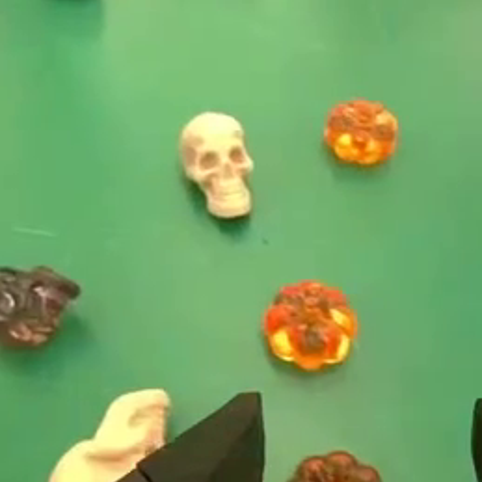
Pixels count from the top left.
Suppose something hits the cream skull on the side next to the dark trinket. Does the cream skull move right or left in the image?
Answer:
right
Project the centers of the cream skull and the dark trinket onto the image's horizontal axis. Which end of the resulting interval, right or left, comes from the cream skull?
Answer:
right
